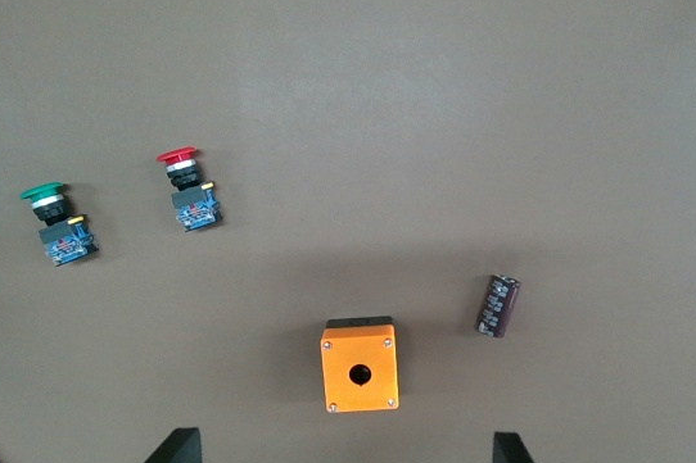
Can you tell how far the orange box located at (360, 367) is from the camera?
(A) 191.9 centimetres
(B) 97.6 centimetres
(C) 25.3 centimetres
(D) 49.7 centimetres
D
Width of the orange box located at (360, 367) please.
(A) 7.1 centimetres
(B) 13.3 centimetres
A
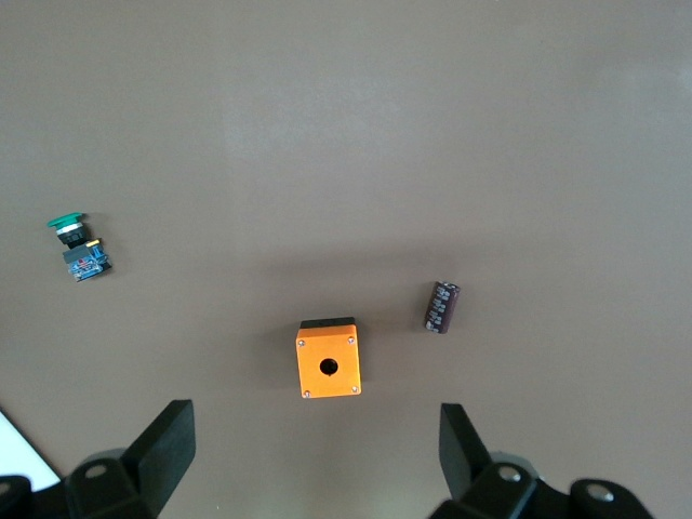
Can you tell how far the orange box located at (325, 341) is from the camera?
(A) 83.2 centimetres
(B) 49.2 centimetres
B
